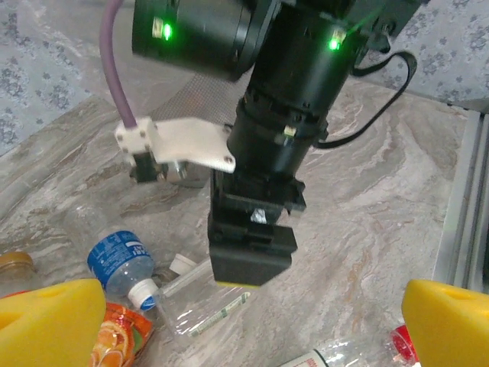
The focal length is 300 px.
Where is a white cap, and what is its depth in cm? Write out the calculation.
Position in the image: (141, 293)
Opposite edges: (137, 284), (152, 307)
Size in the image = √((152 − 137)² + (307 − 284)²) = 27 px
Real size ≈ 3.1 cm
Depth = focal length × real size ÷ size in the image = 300 × 3.1 ÷ 27 = 34.4 cm
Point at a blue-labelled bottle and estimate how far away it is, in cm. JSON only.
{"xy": [119, 261], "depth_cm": 32.9}
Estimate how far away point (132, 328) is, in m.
0.297
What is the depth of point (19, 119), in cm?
54.0
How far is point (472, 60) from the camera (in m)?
0.569
